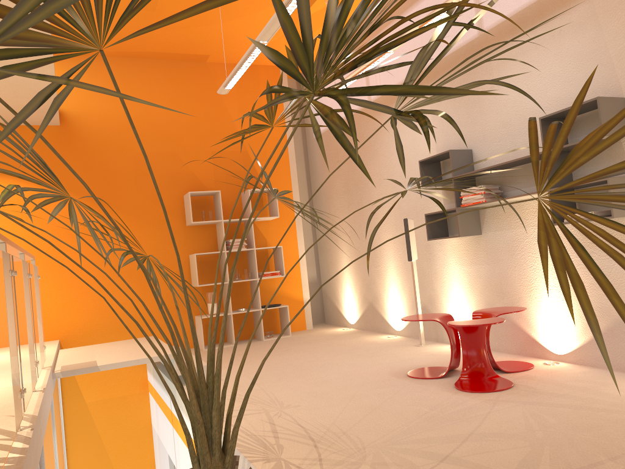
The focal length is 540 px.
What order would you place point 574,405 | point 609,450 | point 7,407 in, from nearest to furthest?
1. point 7,407
2. point 609,450
3. point 574,405

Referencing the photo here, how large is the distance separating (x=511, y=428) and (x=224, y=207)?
5263 mm

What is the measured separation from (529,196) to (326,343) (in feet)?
9.91

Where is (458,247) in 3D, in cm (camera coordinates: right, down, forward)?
(141, 13, 524)

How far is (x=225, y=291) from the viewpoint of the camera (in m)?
7.09

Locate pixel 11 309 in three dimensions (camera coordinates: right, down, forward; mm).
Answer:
(-1303, 327, 2346)

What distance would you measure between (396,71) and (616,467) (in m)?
4.64

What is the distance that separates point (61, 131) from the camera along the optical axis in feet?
21.8

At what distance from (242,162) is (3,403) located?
5.89 m

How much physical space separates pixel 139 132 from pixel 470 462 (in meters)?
5.93

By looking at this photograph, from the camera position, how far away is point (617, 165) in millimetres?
1566

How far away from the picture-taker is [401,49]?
5.85 meters

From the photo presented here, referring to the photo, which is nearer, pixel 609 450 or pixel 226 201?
pixel 609 450

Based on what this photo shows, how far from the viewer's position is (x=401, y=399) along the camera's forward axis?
11.9 ft

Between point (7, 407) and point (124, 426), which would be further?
point (124, 426)

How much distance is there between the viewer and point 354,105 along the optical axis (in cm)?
689

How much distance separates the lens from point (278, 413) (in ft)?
11.8

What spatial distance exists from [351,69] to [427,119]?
2.56 ft

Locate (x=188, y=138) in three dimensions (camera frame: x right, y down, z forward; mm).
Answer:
(-1664, -1294, 7287)

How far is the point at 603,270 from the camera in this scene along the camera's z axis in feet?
12.5

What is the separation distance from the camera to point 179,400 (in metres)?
4.68

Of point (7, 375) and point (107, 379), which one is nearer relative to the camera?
point (7, 375)

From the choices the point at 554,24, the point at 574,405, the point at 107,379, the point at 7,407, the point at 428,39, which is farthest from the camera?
the point at 107,379
